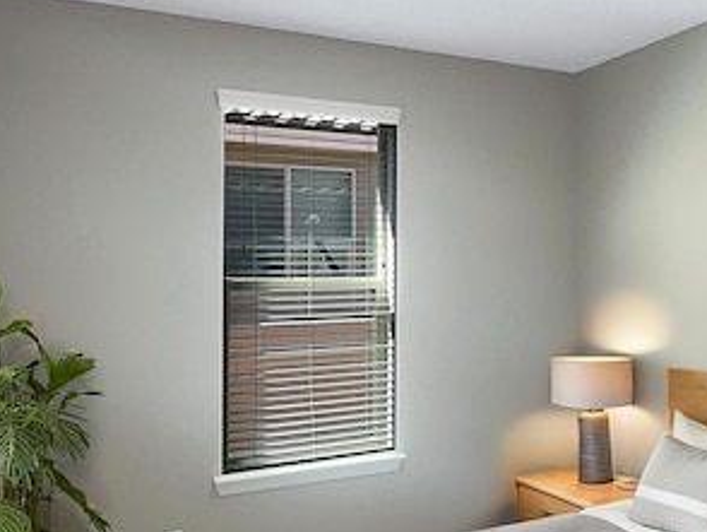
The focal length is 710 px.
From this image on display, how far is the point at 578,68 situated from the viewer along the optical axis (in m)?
4.02

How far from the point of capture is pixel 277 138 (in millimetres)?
3432

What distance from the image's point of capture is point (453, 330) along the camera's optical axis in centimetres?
370

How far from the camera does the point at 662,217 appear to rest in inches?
137

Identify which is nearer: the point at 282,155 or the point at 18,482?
the point at 18,482

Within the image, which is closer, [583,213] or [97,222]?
[97,222]

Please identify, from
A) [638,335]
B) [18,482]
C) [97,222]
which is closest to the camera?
[18,482]

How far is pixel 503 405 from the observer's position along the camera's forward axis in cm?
380

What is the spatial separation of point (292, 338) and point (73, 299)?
997 mm

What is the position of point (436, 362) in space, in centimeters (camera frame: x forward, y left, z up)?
(365, -44, -51)

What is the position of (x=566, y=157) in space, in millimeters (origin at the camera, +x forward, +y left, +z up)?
(4065, -1215, 600)

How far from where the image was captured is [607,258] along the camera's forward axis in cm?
381

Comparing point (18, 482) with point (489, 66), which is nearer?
point (18, 482)

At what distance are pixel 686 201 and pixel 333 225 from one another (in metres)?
1.69

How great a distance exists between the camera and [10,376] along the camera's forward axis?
2.40m

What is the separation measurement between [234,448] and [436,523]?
115 centimetres

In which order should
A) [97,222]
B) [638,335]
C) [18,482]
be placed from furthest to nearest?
1. [638,335]
2. [97,222]
3. [18,482]

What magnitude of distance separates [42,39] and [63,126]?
0.35m

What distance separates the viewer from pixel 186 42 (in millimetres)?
3231

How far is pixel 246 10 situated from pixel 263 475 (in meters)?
2.06

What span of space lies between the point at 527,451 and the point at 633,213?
1.39m

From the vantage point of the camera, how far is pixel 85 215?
3.02 metres

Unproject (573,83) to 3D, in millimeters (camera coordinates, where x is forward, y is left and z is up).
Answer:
(4107, -1259, 1023)
